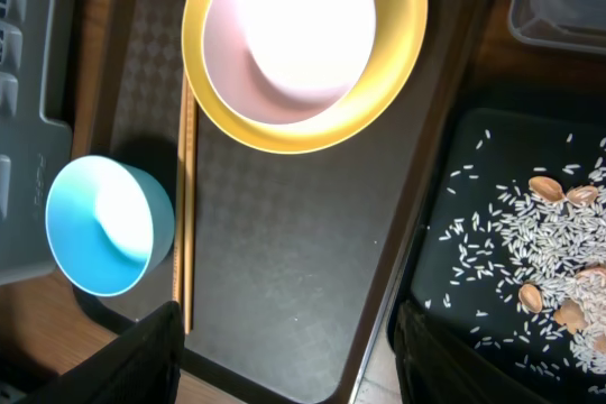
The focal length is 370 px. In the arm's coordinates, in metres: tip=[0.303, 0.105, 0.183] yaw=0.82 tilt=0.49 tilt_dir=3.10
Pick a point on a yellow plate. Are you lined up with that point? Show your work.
Yellow plate: at (306, 136)
Where the gripper would land: (368, 231)
Offset right in the image ~ -0.044 m
Offset up in the image ~ 0.070 m
Image right, in the arm's axes = (cos(yaw), sin(yaw)) = (cos(0.82), sin(0.82)) = (0.682, 0.731)
Image up, in the arm's axes = (-sin(yaw), cos(yaw)) = (-0.731, 0.682)
Move = offset right * image right + offset up * image up = -0.044 * (0.682, 0.731) + 0.070 * (-0.731, 0.682) = (-0.081, 0.016) m
Goal = tip + move = (0.303, 0.105) + (-0.081, 0.016) = (0.222, 0.121) m
Distance to move = sqrt((-0.081)**2 + 0.016**2) = 0.083 m
Lined up (within 0.02 m)? 0.083 >= 0.02, so no
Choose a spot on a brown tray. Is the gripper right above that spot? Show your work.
Brown tray: at (306, 217)
Where the gripper would land: (368, 231)
Offset right in the image ~ -0.049 m
Offset up in the image ~ 0.008 m
Image right, in the arm's axes = (cos(yaw), sin(yaw)) = (cos(0.82), sin(0.82)) = (0.682, 0.731)
Image up, in the arm's axes = (-sin(yaw), cos(yaw)) = (-0.731, 0.682)
Move = offset right * image right + offset up * image up = -0.049 * (0.682, 0.731) + 0.008 * (-0.731, 0.682) = (-0.039, -0.030) m
Goal = tip + move = (0.303, 0.105) + (-0.039, -0.030) = (0.264, 0.075) m
Distance to move = sqrt((-0.039)**2 + (-0.030)**2) = 0.049 m
Lined up (within 0.02 m)? 0.049 >= 0.02, so no
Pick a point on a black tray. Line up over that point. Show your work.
Black tray: at (531, 117)
Where the gripper would land: (368, 231)
Offset right in the image ~ 0.103 m
Offset up in the image ~ 0.079 m
Image right, in the arm's axes = (cos(yaw), sin(yaw)) = (cos(0.82), sin(0.82)) = (0.682, 0.731)
Image up, in the arm's axes = (-sin(yaw), cos(yaw)) = (-0.731, 0.682)
Move = offset right * image right + offset up * image up = 0.103 * (0.682, 0.731) + 0.079 * (-0.731, 0.682) = (0.012, 0.129) m
Goal = tip + move = (0.303, 0.105) + (0.012, 0.129) = (0.315, 0.234) m
Distance to move = sqrt(0.012**2 + 0.129**2) = 0.130 m
Lined up to begin with (within 0.02 m)? 0.130 >= 0.02, so no
